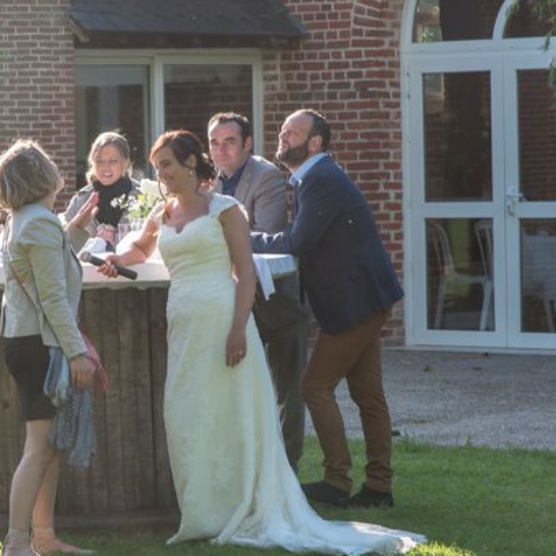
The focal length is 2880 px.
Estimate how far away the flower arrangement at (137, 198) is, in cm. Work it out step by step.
Edge pixels: (122, 217), (160, 188)
Actual size ≈ 22.2 cm
Size in pixels = √((160 − 122)² + (217 − 188)²) = 48 px
Distance from the camera = focal length × actual size ÷ size in pixels = 2880 × 22.2 ÷ 48 = 1332.0 cm
